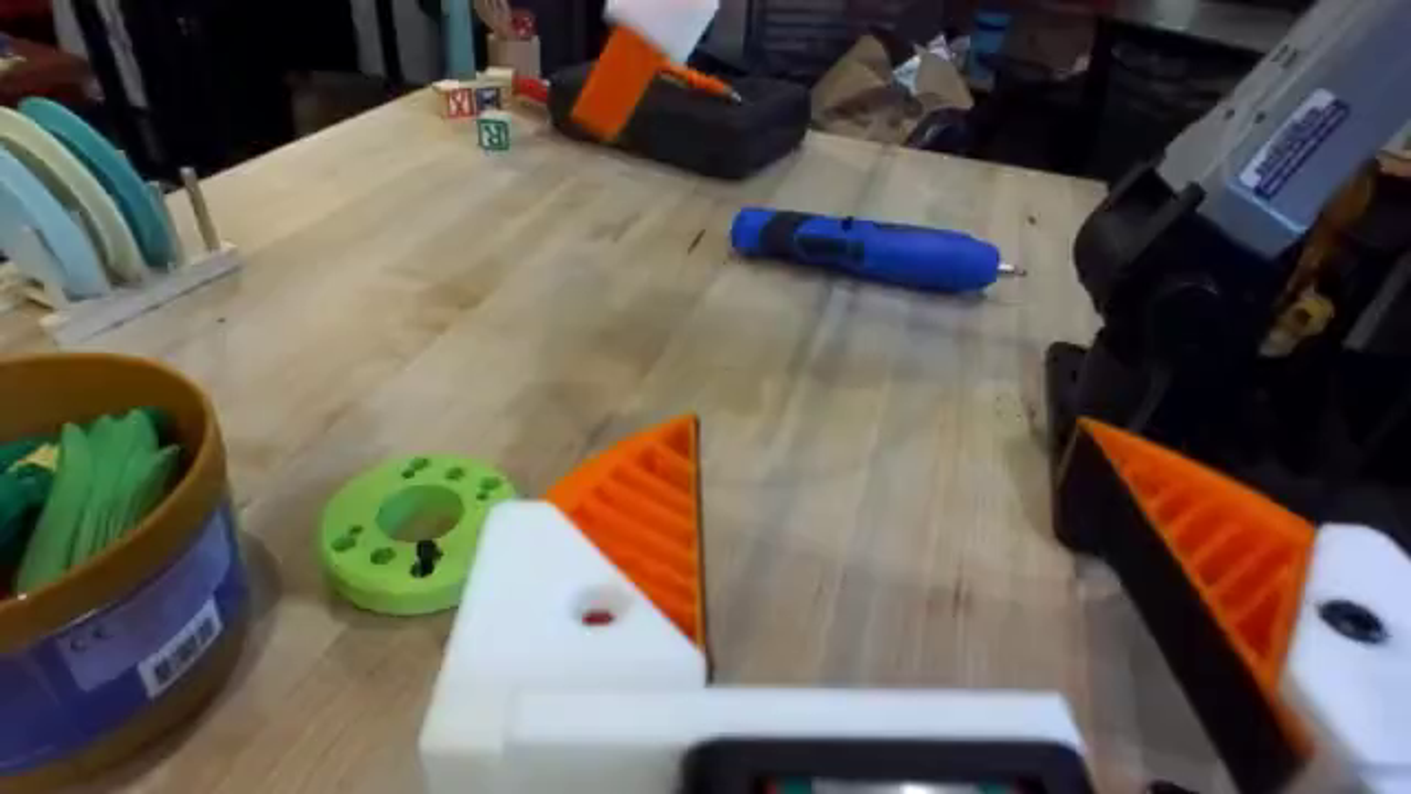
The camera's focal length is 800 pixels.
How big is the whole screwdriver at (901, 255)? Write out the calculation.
True size: about 23.6 cm
Edge pixels: (733, 236), (1018, 269)
Apparent size = sqrt((1018 - 733)^2 + (269 - 236)^2) = 287 px
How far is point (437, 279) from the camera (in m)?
0.578
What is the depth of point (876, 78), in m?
1.600
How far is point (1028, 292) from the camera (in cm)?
63.8
